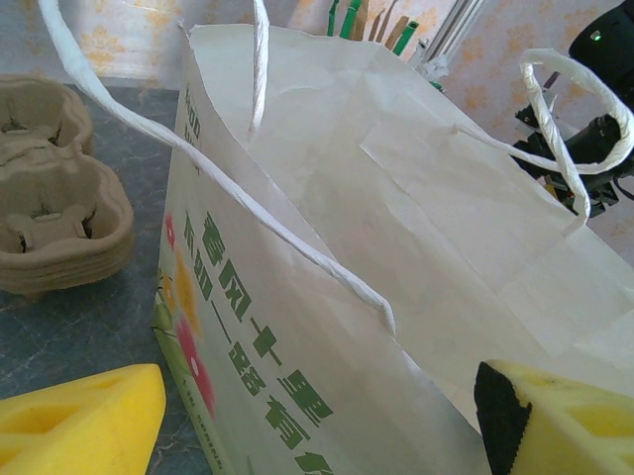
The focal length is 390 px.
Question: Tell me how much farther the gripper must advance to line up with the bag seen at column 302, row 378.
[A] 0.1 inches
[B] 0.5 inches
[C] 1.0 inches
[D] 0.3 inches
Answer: C

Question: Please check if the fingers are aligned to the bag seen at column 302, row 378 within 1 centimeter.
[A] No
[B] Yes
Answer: A

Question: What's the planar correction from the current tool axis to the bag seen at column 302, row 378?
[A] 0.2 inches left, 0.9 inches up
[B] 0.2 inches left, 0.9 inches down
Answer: B

